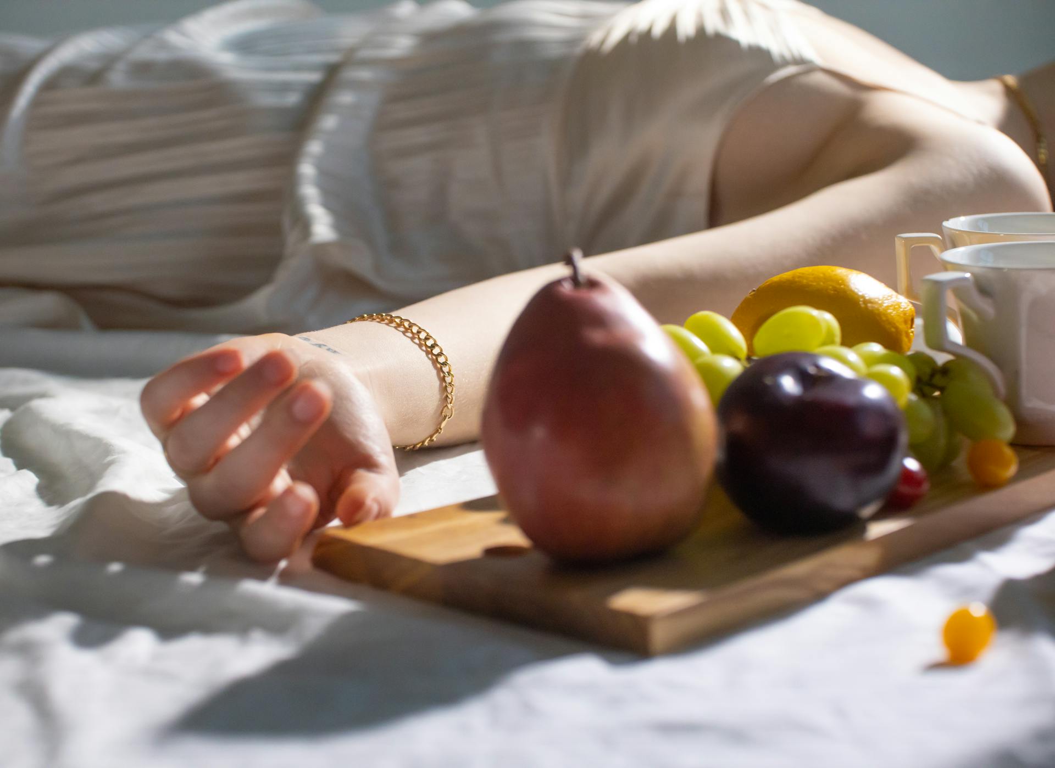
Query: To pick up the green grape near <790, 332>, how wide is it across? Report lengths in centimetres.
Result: Close to 1.7 centimetres.
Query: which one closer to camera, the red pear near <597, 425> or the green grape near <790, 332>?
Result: The red pear is in front.
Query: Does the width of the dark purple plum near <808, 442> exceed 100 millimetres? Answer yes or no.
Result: no
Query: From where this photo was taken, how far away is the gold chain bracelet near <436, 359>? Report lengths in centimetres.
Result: Roughly 72.6 centimetres from the viewpoint.
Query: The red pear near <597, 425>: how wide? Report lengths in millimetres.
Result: 74 millimetres, roughly.
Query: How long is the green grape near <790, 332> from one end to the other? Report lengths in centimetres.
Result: Looks like 2.8 centimetres.
